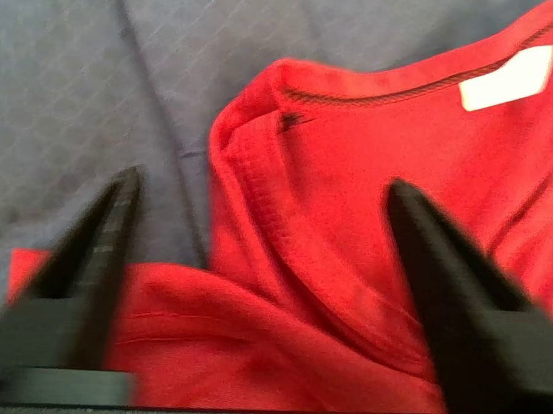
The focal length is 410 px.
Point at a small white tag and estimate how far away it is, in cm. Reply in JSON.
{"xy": [516, 80], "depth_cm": 14.2}
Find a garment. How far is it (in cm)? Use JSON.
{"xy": [282, 331], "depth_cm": 11.1}
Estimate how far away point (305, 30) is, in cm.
13.4
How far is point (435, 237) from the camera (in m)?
0.092
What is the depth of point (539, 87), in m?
0.143
